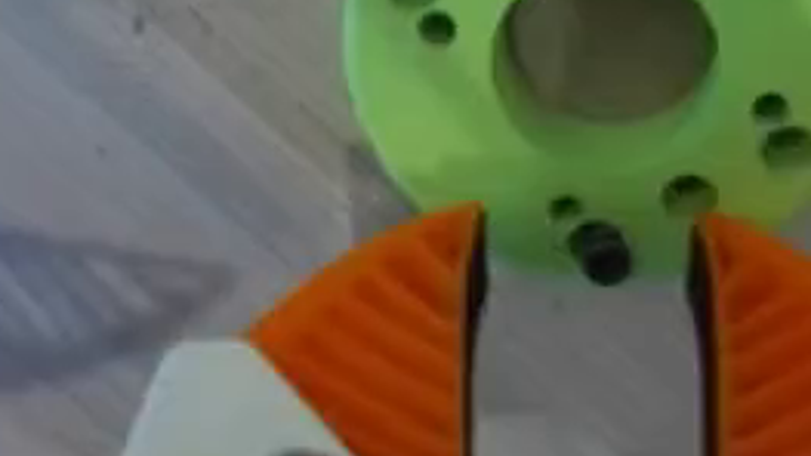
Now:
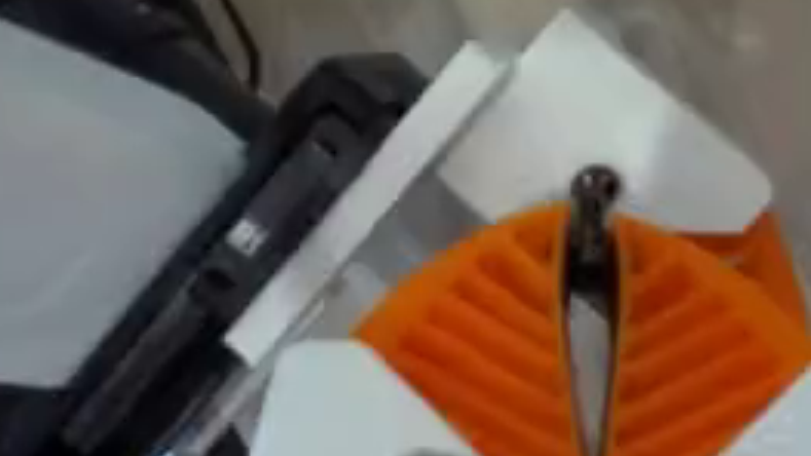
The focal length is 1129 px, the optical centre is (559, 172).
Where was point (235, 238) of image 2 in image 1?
out of view
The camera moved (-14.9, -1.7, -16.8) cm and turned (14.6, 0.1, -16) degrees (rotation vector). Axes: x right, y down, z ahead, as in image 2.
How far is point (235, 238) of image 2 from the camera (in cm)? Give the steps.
In image 1: out of view, so can't triangulate
Estimated depth: about 20.6 cm
